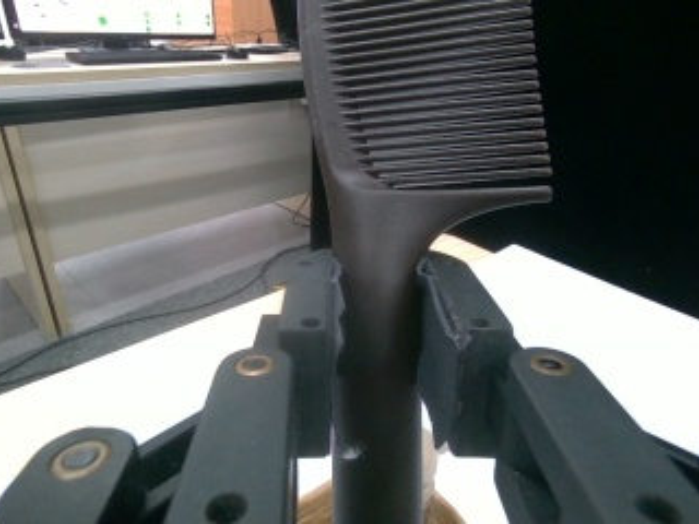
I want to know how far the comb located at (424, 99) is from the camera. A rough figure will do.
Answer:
9 centimeters
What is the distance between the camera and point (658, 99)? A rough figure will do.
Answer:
69 centimeters
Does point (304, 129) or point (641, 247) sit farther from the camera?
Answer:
point (304, 129)
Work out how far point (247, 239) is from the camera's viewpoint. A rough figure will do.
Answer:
203 centimeters
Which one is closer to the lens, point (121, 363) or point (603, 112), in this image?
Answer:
point (121, 363)
